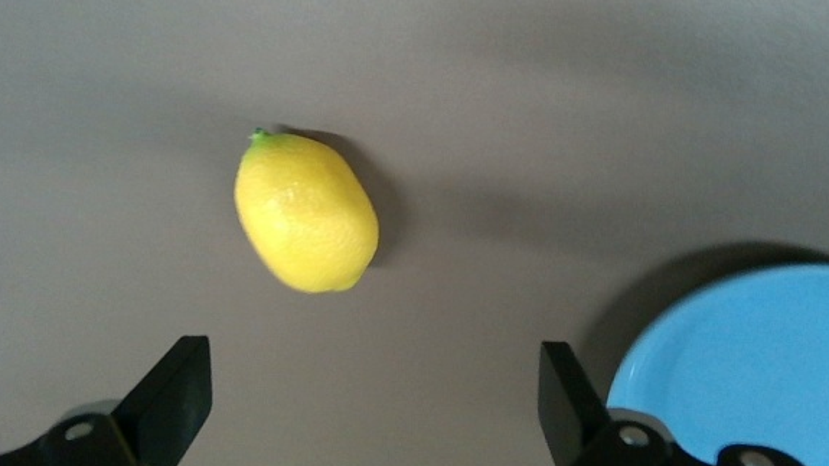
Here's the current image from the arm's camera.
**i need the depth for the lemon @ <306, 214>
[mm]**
264 mm.

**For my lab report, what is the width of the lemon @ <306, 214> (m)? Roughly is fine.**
0.06 m.

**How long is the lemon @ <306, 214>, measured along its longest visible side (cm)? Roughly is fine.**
9 cm.

